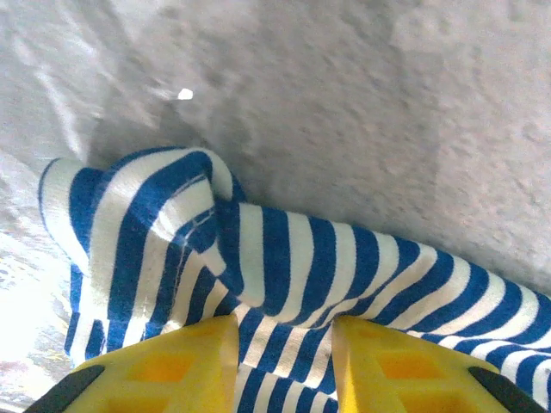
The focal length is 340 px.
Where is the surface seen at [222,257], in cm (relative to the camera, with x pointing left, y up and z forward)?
(1.1, -1.0, 6.4)

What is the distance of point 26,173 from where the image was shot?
0.072m

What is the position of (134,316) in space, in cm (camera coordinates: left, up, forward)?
(3.0, -2.2, 6.9)

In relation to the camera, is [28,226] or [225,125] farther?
[28,226]

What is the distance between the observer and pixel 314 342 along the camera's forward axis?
92 millimetres

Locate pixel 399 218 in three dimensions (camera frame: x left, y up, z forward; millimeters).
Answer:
(-25, -2, 70)

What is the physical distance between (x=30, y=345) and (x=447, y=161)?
0.150 metres

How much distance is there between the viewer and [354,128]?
2.30 inches

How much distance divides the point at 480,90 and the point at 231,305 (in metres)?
0.068

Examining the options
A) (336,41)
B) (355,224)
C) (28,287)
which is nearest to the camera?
(336,41)

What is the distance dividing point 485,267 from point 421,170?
0.106 feet

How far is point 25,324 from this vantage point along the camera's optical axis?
114 millimetres

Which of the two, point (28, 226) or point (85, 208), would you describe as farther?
point (28, 226)

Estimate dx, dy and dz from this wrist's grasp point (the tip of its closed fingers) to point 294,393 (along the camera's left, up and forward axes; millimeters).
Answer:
(-3, -23, 11)

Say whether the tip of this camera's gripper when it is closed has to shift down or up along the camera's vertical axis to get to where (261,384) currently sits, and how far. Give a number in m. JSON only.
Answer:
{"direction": "down", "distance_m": 0.018}

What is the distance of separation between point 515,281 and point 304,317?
5.1 centimetres

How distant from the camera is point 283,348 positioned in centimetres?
9.4

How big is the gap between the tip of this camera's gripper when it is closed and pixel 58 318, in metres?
0.076

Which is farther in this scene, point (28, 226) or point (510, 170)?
point (28, 226)

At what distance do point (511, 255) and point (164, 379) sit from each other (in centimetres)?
7.8

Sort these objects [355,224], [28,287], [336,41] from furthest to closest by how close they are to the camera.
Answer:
[28,287] > [355,224] > [336,41]

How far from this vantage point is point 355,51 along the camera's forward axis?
0.050 metres

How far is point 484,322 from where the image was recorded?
7.6 cm

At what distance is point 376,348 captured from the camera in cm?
7.0

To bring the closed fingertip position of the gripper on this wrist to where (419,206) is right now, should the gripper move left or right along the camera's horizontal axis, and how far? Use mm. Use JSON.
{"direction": "right", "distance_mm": 27}

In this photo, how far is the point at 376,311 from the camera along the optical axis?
0.259 ft

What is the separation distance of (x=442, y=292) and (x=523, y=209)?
0.92 inches
